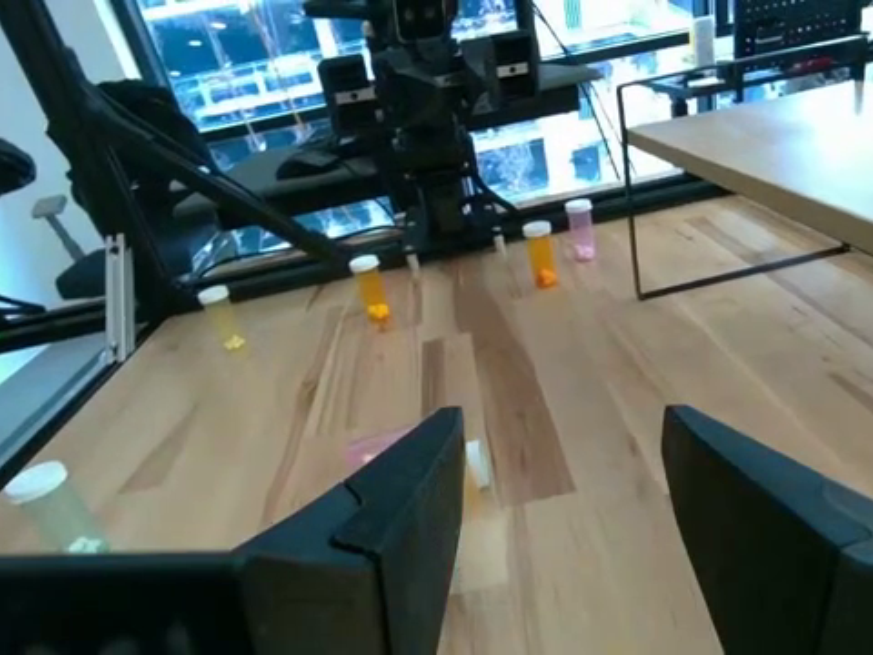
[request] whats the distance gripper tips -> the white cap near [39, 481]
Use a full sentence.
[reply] The Euclidean distance from the gripper fingertips to the white cap near [39, 481] is 0.348 meters.
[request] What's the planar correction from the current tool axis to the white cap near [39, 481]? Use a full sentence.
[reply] It's 0.272 meters left and 0.134 meters down in the gripper's frame.
